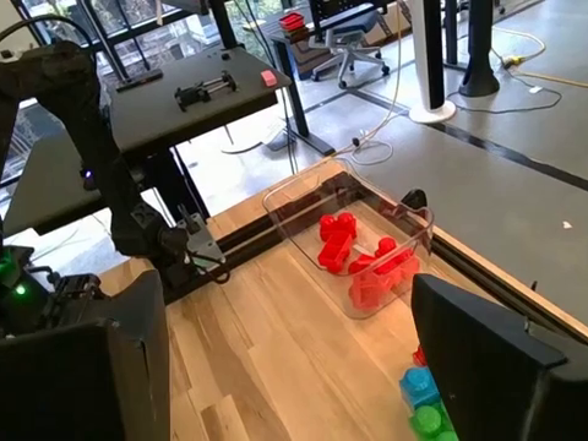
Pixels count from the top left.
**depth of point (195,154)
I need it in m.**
3.168 metres

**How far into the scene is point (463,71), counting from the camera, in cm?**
299.4 centimetres

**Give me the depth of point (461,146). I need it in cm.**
233.1 centimetres

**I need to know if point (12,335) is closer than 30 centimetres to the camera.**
nope

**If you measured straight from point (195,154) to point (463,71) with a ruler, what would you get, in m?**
2.170 metres

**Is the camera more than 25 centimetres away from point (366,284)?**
yep

